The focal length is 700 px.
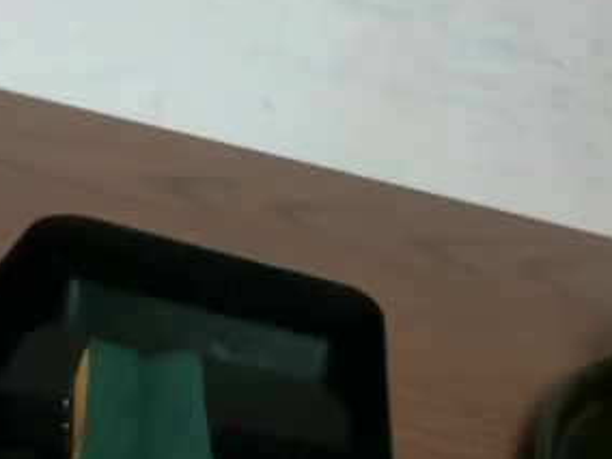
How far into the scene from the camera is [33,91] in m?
0.568

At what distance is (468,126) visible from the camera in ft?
1.935

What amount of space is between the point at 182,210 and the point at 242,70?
0.470 feet

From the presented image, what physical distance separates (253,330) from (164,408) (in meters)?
0.109

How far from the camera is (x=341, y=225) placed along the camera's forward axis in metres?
0.525

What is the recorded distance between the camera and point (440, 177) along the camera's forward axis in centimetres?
61.1

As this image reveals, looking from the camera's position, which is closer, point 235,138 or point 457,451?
point 457,451

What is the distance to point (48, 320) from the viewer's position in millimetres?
346

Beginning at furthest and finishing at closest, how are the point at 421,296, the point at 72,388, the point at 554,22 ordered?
the point at 554,22, the point at 421,296, the point at 72,388

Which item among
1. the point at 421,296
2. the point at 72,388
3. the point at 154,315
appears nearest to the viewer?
the point at 72,388

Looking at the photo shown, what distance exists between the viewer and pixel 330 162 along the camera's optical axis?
602 millimetres

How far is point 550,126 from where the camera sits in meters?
0.592

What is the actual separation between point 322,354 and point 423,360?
65 mm

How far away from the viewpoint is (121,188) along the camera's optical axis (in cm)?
48.2

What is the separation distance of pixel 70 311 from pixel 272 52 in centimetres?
28.5

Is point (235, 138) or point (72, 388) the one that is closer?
point (72, 388)

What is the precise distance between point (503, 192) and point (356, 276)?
0.218 m

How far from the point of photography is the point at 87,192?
0.467 m

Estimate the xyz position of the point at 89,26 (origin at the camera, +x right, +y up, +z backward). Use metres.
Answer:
(-0.165, 0.153, -0.544)

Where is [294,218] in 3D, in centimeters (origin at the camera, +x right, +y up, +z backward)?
(-0.8, 0.7, -51.2)

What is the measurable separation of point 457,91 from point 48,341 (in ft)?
1.256

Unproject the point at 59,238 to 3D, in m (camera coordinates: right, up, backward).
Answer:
(-0.125, -0.005, -0.358)
